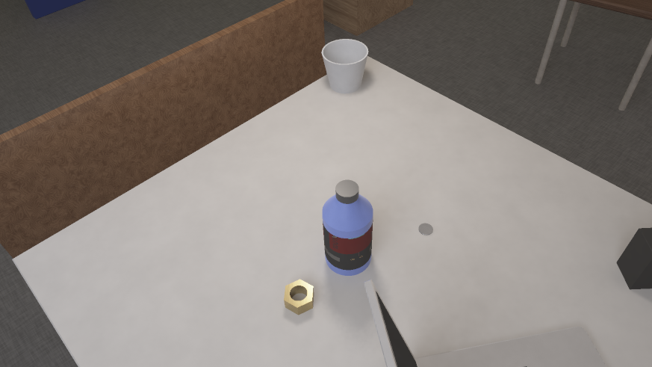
[request] checking depth order, the cup seen at (345, 73) or the coin seen at (426, 229) nearer the camera?
[reply] The coin is the nearer one.
[request] what depth is the bottle seen at (347, 229) at
[reply] 65.7 cm from the camera.
[request] Range to the nut seen at (297, 289)?
[reply] 70.9 cm, roughly.
[request] The spot at pixel (311, 287) — depth?
[reply] That's 69.8 cm.
